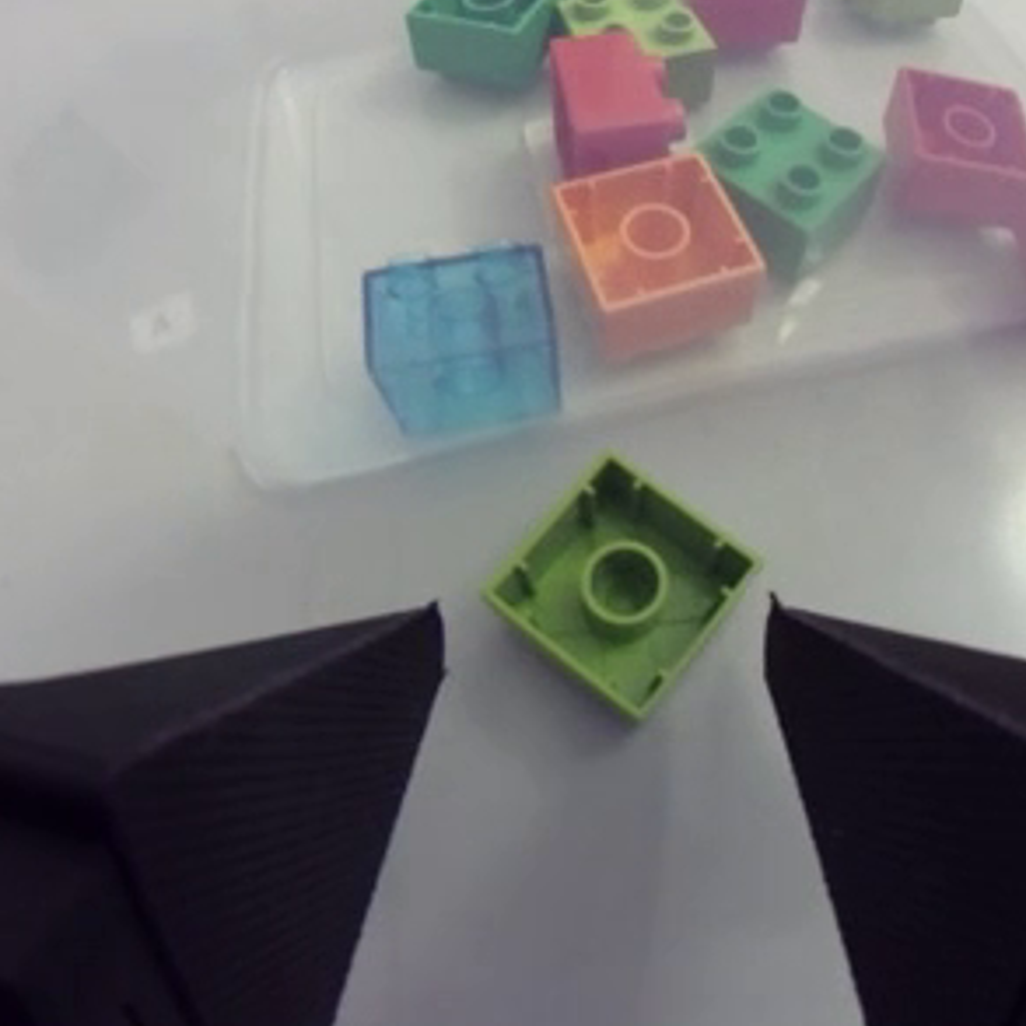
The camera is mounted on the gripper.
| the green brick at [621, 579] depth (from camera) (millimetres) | 125 |
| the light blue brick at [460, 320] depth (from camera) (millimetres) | 130 |
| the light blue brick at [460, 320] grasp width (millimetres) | 31 |
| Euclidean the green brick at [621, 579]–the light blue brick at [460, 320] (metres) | 0.050 |
